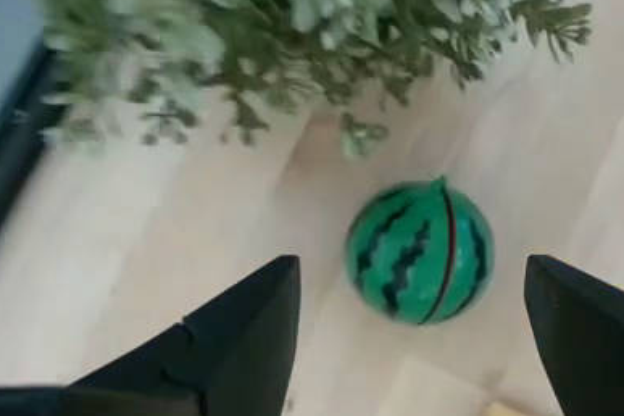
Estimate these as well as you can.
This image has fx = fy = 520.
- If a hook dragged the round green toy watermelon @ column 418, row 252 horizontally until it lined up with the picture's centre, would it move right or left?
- Left
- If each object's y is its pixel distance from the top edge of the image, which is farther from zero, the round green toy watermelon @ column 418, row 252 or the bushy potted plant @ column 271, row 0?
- The round green toy watermelon
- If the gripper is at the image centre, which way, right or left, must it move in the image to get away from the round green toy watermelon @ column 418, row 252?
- Left
